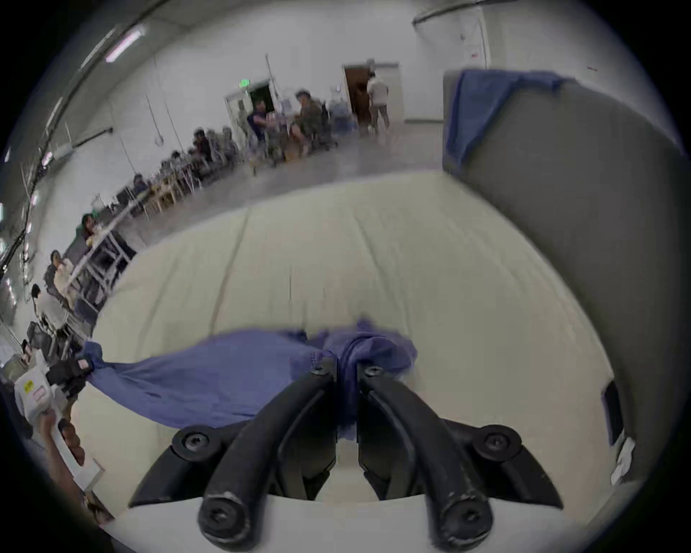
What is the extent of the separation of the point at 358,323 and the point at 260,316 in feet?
0.733

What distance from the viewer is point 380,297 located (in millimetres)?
419

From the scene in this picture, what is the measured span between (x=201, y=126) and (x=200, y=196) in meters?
3.554

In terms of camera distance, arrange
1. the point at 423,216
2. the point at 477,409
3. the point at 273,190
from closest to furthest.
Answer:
the point at 477,409 → the point at 423,216 → the point at 273,190

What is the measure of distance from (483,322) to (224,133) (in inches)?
221.61

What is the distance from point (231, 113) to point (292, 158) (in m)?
3.907

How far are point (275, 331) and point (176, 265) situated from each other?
62.8 centimetres

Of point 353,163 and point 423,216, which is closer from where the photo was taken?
point 423,216

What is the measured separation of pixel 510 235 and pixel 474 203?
0.197 meters

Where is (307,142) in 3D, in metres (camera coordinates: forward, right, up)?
(3.133, -0.684, 2.423)

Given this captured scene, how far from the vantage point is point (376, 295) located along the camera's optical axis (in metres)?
0.424

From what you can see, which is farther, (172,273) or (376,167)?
(376,167)

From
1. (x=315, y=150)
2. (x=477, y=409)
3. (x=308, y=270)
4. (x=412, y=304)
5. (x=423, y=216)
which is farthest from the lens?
(x=315, y=150)

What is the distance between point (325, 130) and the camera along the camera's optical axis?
10.652 feet

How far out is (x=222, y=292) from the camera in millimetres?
502

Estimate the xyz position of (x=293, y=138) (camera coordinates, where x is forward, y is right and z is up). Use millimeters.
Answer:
(3025, -916, 2445)

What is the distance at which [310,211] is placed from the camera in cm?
71.5

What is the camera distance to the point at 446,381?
0.282 m

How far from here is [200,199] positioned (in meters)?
3.053

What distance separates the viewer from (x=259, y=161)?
10.754ft

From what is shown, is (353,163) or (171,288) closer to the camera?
(171,288)

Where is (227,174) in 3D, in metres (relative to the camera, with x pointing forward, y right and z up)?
(3.755, -2.653, 2.319)

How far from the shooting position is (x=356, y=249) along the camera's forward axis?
0.532 metres
